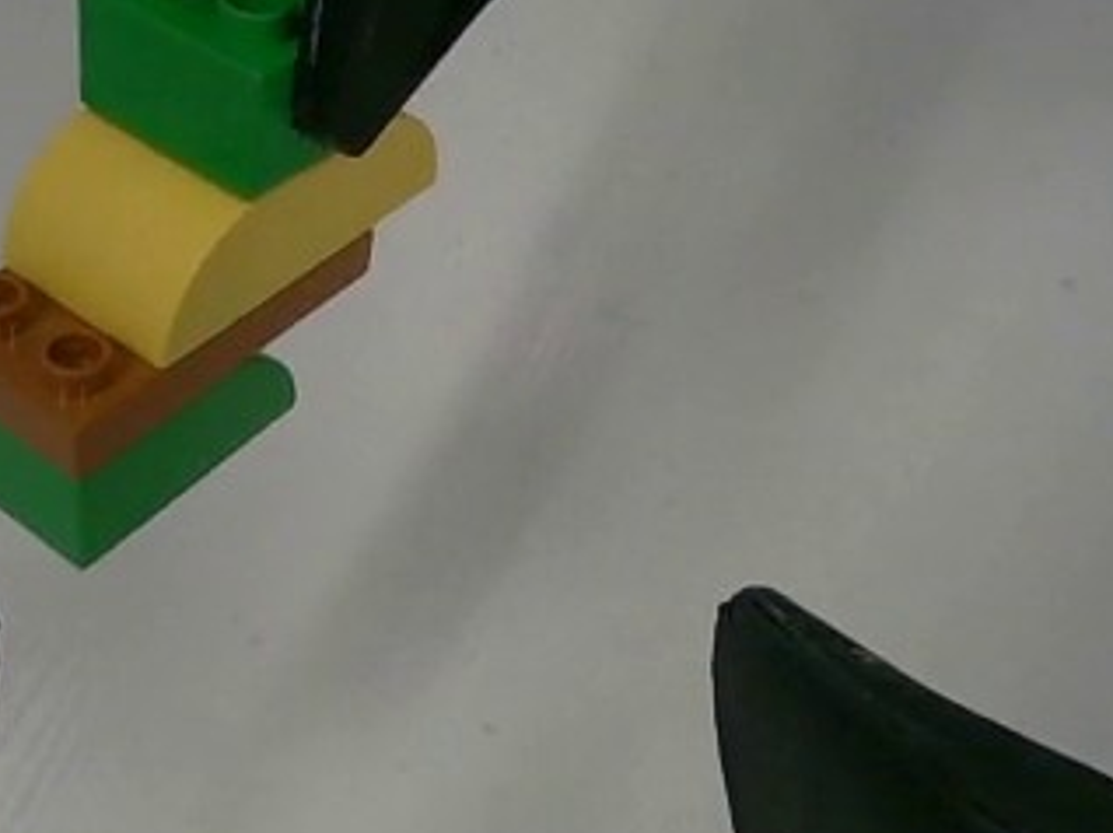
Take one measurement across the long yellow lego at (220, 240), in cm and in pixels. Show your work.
Real size ≈ 4.8 cm
Endpoints: (5, 238), (348, 242)
Apparent size = √((348 - 5)² + (242 - 238)²) = 343 px
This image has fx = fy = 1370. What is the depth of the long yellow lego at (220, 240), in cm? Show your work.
Depth = focal length · real size / apparent size = 1370 · 4.8 / 343 = 19.2 cm
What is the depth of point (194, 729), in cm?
35.9
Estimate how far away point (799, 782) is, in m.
0.117
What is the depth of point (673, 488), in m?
0.392
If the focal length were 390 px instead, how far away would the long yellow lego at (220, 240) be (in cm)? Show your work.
Depth = focal length · real size / apparent size = 390 · 4.8 / 343 = 5.5 cm
